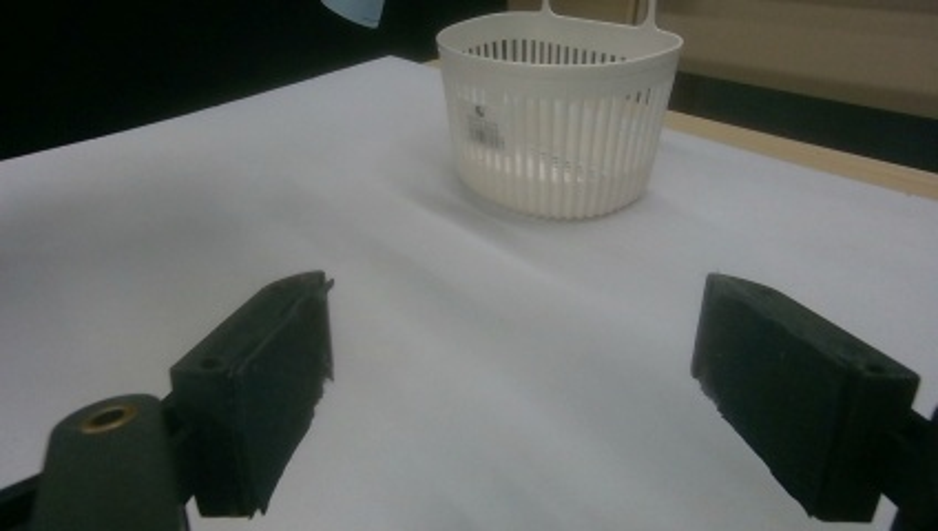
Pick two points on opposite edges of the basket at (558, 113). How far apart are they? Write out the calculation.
True span: about 14.3 cm
Opposite edges: (447, 109), (666, 109)
Span in the image = 666 - 447 = 219 px
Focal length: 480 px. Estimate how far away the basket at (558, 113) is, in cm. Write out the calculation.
Distance = focal length * true span / span in the image = 480 * 14.3 / 219 = 31.3 cm
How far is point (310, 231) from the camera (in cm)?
33.1
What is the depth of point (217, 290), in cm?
28.7
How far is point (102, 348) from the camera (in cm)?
25.4
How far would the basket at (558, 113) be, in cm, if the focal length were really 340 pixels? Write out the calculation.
Distance = focal length * true span / span in the image = 340 * 14.3 / 219 = 22.2 cm
